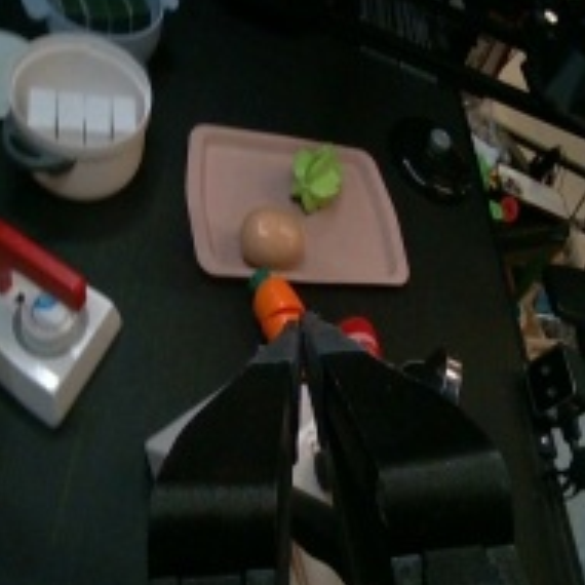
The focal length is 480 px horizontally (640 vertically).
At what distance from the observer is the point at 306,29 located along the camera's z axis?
0.598m

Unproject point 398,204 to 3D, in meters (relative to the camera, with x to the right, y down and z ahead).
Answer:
(0.109, -0.068, 0.495)

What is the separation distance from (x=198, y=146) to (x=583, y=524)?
47.9 cm

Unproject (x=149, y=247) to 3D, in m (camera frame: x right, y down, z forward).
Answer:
(-0.113, -0.027, 0.382)

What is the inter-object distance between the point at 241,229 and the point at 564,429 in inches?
11.81

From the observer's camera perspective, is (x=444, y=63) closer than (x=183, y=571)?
No

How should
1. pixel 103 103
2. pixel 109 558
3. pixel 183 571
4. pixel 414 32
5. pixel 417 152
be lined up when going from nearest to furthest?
1. pixel 183 571
2. pixel 109 558
3. pixel 103 103
4. pixel 417 152
5. pixel 414 32

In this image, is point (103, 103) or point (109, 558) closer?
point (109, 558)

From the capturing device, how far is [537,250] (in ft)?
2.451

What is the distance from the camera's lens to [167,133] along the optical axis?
1.457 feet

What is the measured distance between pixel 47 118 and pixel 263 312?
0.635 ft

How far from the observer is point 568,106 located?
0.684 m

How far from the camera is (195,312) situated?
0.368m

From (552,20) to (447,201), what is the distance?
372 mm

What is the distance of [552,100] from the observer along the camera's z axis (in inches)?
27.14

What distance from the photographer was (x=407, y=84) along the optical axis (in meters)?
0.606

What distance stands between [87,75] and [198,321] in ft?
0.594

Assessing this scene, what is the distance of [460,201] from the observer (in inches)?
20.65

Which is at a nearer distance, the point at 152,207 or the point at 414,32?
the point at 152,207

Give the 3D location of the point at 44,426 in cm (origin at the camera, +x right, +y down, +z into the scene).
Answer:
(-15.3, 6.2, 30.0)

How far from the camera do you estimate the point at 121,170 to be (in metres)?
0.371

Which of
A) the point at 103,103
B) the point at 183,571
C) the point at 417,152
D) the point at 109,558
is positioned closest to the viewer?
the point at 183,571

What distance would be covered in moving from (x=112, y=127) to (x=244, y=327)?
6.25 inches
